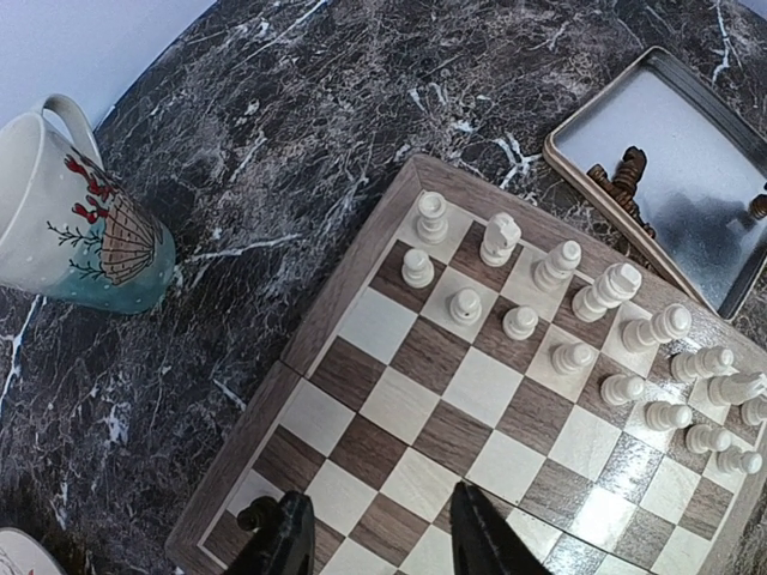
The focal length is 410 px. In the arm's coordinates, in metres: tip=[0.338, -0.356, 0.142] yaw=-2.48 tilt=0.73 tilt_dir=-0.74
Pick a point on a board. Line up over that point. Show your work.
Board: at (390, 401)
Going straight down, the gripper lands at: (412, 460)
Error right in the image ≈ -0.010 m
Error up in the image ≈ 0.029 m
Image right, in the arm's axes = (cos(yaw), sin(yaw)) = (cos(-2.48), sin(-2.48)) = (-0.789, -0.614)
Image up, in the arm's axes = (-sin(yaw), cos(yaw)) = (0.614, -0.789)
Move = error right × image right + error up × image up = -0.010 × (-0.789, -0.614) + 0.029 × (0.614, -0.789) = (0.026, -0.017) m
New position = tip + move = (0.338, -0.356) + (0.026, -0.017) = (0.364, -0.373) m
Length of the move = √(0.026² + (-0.017)²) = 0.031 m
Lined up before moving (within 0.02 m)? 0.031 ≥ 0.02, so no
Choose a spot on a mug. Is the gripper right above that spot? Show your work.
Mug: at (80, 244)
Going straight down, the gripper lands at: (412, 460)
Error right in the image ≈ -0.161 m
Error up in the image ≈ 0.100 m
Image right, in the arm's axes = (cos(yaw), sin(yaw)) = (cos(-2.48), sin(-2.48)) = (-0.789, -0.614)
Image up, in the arm's axes = (-sin(yaw), cos(yaw)) = (0.614, -0.789)
Move = error right × image right + error up × image up = -0.161 × (-0.789, -0.614) + 0.100 × (0.614, -0.789) = (0.188, 0.020) m
New position = tip + move = (0.338, -0.356) + (0.188, 0.020) = (0.526, -0.336) m
Length of the move = √(0.188² + 0.020²) = 0.189 m
Lined up (within 0.02 m)? 0.189 ≥ 0.02, so no
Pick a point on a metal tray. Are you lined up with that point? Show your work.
Metal tray: at (707, 158)
Going straight down, the gripper lands at: (412, 460)
Error right in the image ≈ 0.231 m
Error up in the image ≈ 0.179 m
Image right, in the arm's axes = (cos(yaw), sin(yaw)) = (cos(-2.48), sin(-2.48)) = (-0.789, -0.614)
Image up, in the arm's axes = (-sin(yaw), cos(yaw)) = (0.614, -0.789)
Move = error right × image right + error up × image up = 0.231 × (-0.789, -0.614) + 0.179 × (0.614, -0.789) = (-0.072, -0.283) m
New position = tip + move = (0.338, -0.356) + (-0.072, -0.283) = (0.266, -0.639) m
Length of the move = √((-0.072)² + (-0.283)²) = 0.292 m
Lined up (within 0.02 m)? 0.292 ≥ 0.02, so no
